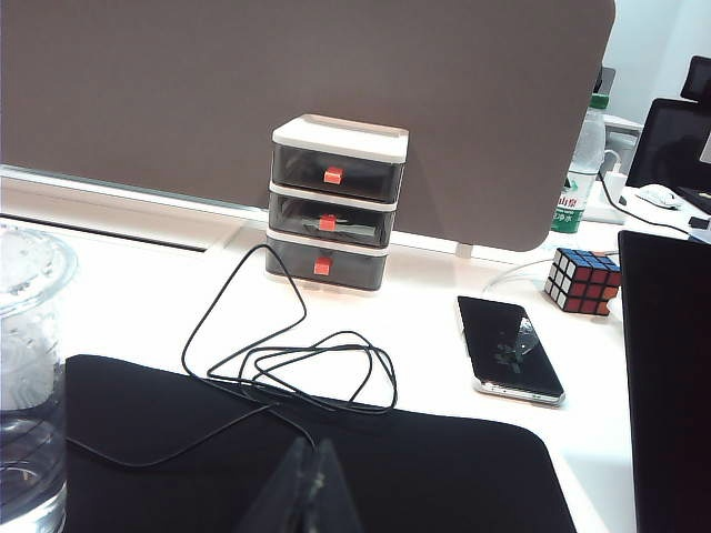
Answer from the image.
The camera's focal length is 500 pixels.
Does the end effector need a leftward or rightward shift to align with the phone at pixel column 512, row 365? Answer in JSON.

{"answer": "right"}

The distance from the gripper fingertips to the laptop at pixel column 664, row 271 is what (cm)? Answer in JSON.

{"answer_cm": 33}

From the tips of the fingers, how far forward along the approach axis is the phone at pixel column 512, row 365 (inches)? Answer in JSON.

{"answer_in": 11}

